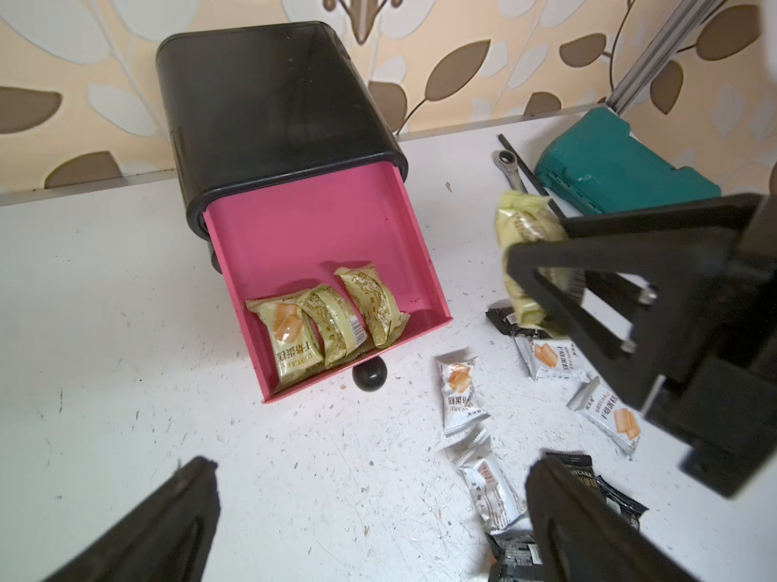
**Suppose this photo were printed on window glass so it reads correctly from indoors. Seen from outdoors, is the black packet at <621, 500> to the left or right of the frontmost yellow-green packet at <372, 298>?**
left

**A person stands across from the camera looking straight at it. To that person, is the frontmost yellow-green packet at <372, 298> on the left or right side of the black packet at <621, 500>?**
right

